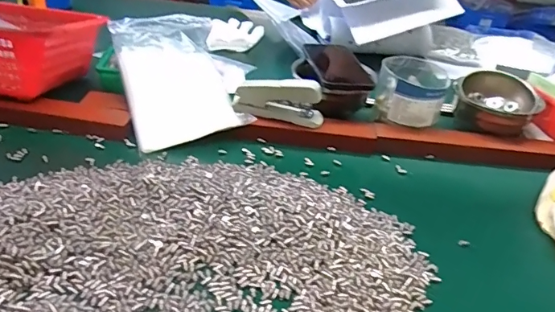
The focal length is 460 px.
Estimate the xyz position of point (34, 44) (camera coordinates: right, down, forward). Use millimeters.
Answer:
(-308, -141, 586)

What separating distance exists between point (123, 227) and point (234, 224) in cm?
10.9

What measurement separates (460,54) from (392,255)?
65.0 cm

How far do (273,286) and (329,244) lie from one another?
0.226ft

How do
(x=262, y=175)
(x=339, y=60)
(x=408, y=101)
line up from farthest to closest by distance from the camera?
1. (x=339, y=60)
2. (x=408, y=101)
3. (x=262, y=175)

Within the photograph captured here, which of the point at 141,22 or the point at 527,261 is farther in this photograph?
the point at 141,22

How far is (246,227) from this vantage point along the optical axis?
459mm

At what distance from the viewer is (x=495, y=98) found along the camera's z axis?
732 mm

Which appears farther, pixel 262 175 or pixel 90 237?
pixel 262 175

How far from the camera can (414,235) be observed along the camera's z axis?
50.1cm

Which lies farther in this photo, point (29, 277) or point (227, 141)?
point (227, 141)

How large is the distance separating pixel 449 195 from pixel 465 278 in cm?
11.5

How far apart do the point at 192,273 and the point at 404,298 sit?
19.3 centimetres

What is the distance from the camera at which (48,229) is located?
0.428 meters

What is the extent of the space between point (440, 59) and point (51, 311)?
84.7 cm

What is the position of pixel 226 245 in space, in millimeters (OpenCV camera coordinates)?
(-49, 87, 446)

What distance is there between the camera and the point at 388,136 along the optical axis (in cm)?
63.6

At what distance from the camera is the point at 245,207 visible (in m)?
0.482

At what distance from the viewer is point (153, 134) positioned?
23.21 inches

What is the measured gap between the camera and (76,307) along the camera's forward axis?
37.8 centimetres

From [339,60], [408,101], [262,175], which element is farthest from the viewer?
[339,60]

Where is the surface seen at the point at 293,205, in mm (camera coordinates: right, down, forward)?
(16, 52, 482)

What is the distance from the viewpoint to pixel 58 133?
0.599m
